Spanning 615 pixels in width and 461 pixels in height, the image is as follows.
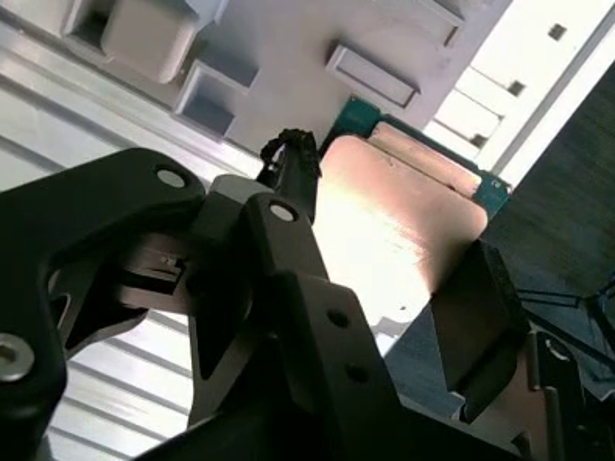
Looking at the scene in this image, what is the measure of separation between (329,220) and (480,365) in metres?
0.049

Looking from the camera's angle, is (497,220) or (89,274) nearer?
(89,274)

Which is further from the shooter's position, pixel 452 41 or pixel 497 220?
pixel 497 220

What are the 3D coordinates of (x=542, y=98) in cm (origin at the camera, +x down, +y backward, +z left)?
(-8.3, -38.5, -14.9)

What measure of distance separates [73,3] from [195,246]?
276 mm

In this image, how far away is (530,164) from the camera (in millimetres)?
403

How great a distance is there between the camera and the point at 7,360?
0.068 meters

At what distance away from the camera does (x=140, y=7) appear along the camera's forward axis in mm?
234

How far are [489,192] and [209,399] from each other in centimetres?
8.4

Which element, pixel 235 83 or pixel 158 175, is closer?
pixel 158 175

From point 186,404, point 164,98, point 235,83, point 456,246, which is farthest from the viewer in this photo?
point 186,404

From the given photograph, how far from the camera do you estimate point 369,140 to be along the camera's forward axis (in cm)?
14.3

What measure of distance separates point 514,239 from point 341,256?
1.287 meters

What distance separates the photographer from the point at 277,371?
86 mm

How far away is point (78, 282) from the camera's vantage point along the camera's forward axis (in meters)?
0.094

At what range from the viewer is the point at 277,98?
1.276ft

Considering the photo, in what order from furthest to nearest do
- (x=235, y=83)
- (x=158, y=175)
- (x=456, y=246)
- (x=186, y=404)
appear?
(x=186, y=404) → (x=235, y=83) → (x=456, y=246) → (x=158, y=175)

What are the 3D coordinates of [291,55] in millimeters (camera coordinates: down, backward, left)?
(-105, -376, 9)

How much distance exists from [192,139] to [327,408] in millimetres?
358

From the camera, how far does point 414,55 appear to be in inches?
14.57

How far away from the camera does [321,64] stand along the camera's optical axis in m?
0.377

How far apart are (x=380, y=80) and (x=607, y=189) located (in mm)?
1096

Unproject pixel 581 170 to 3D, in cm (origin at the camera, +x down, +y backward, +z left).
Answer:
(-12.7, -127.2, -57.8)
